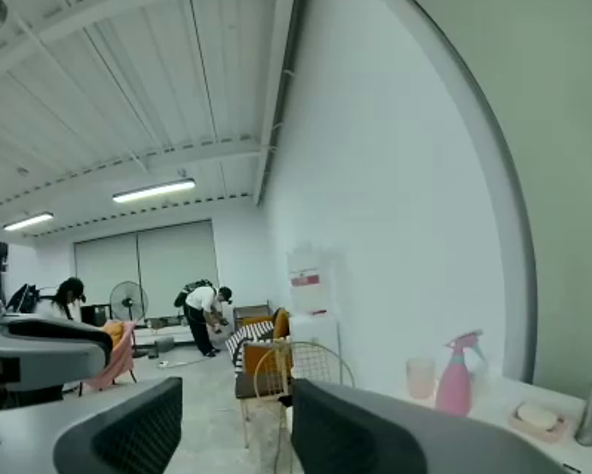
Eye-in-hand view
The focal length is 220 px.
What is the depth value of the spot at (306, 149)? 70.4 in from the camera.
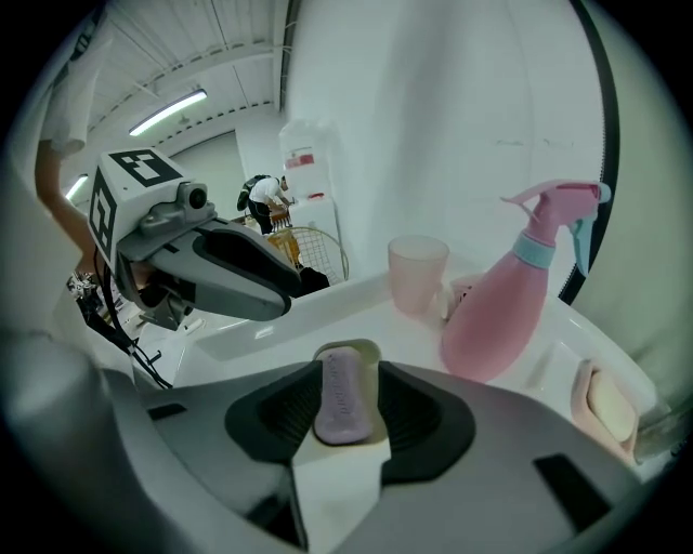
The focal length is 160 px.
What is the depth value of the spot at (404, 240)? 8.6 in from the camera.
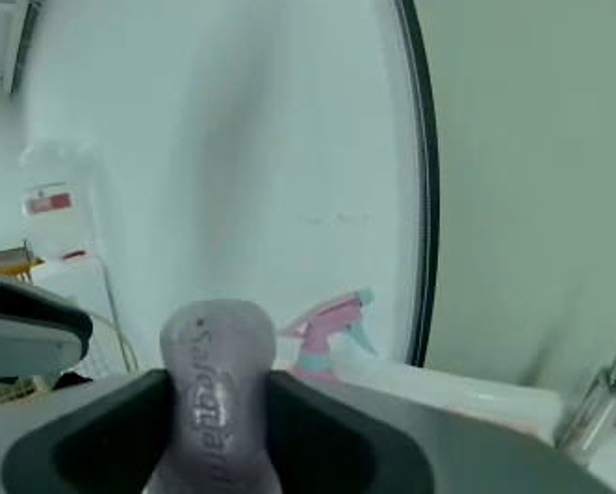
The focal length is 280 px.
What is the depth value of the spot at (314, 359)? 10.4 in from the camera.
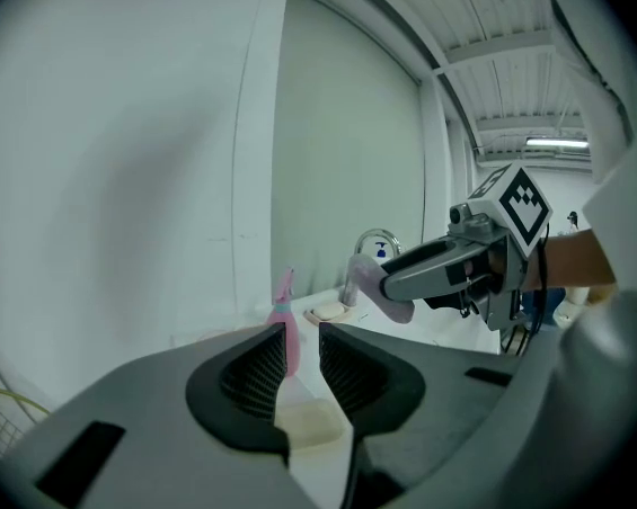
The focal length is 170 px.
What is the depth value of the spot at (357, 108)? 28.7 in from the camera.
